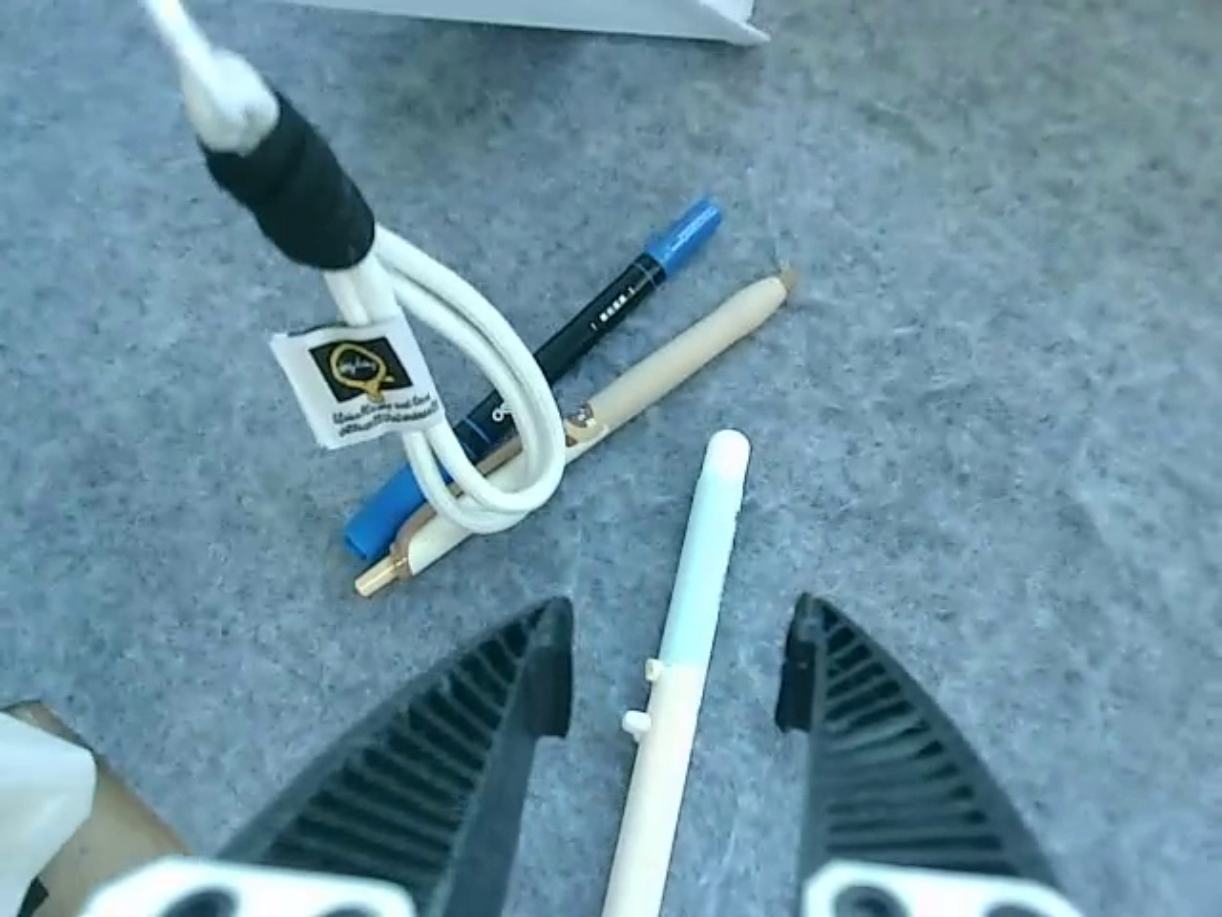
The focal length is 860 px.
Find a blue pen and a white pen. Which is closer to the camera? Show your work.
Blue pen: at (611, 306), depth ≈ 24.0 cm
White pen: at (709, 535), depth ≈ 21.0 cm
Depths: 21.0 < 24.0
Closer: white pen
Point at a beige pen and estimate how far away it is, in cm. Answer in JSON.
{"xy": [690, 344], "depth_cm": 23.1}
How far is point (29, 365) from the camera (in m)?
0.271
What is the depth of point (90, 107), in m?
0.314
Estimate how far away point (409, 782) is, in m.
0.091
